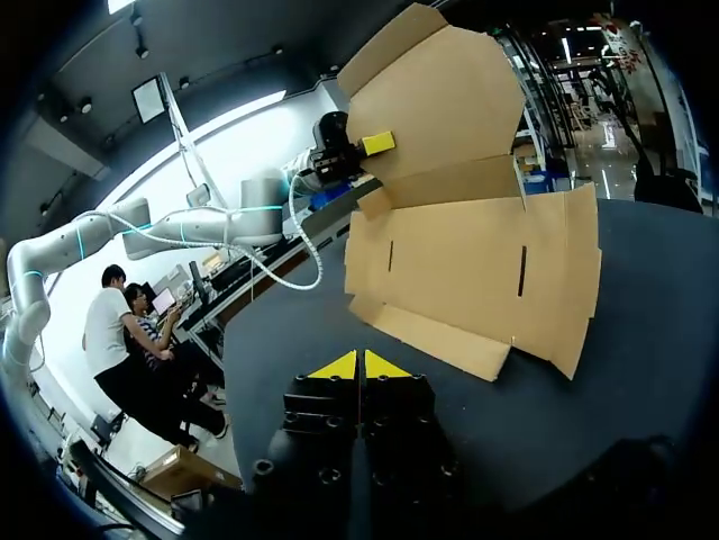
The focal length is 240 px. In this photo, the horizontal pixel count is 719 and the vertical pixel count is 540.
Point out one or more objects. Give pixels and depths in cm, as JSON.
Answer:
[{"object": "box", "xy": [471, 271], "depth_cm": 22.7}]

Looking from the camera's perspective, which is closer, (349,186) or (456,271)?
(456,271)

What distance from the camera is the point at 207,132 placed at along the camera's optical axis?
2.227 meters

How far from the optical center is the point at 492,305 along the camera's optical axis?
20.3 cm

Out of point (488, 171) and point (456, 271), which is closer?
point (488, 171)

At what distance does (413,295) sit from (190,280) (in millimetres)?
3176

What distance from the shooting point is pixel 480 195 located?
22.9cm

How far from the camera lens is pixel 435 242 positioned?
0.273m

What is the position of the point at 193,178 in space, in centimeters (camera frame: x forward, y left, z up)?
(240.7, 225.9, 123.2)

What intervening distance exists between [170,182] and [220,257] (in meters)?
1.325

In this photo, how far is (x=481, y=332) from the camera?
0.692 feet

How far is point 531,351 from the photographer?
0.521ft

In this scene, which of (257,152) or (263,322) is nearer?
(263,322)

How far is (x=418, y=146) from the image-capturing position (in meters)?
0.262

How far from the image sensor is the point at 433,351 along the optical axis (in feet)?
0.771

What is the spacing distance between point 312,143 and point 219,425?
3.732 metres

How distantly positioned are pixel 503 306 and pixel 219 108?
149.63 inches

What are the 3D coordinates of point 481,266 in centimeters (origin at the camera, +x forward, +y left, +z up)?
(21.7, -12.0, 0.4)
